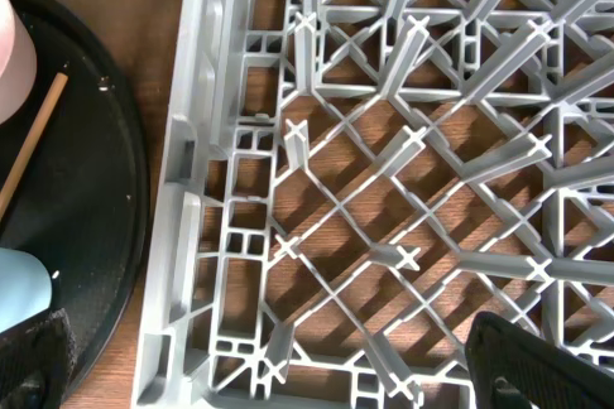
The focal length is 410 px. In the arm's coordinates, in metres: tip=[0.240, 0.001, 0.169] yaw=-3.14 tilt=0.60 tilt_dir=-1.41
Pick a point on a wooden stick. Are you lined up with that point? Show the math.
Wooden stick: at (30, 143)
Going straight down, the gripper lands at: (293, 278)
Error right in the image: about -0.191 m
Error up in the image: about 0.093 m
Image right, in the arm's axes = (cos(yaw), sin(yaw)) = (cos(-3.14), sin(-3.14)) = (-1.000, -0.002)
Image up, in the arm's axes = (-sin(yaw), cos(yaw)) = (0.002, -1.000)
Move = error right * image right + error up * image up = -0.191 * (-1.000, -0.002) + 0.093 * (0.002, -1.000) = (0.191, -0.093) m
New position = tip + move = (0.240, 0.001) + (0.191, -0.093) = (0.431, -0.092) m
Length of the move = sqrt(0.191^2 + (-0.093)^2) = 0.212 m
Lined up (within 0.02 m)? 0.212 >= 0.02, so no
